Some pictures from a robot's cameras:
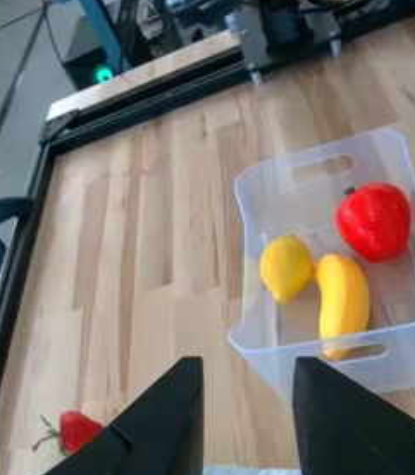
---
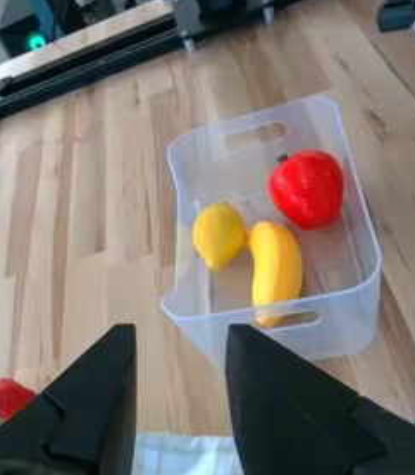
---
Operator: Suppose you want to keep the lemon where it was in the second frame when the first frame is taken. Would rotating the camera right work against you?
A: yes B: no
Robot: B
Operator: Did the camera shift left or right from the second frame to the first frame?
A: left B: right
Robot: A
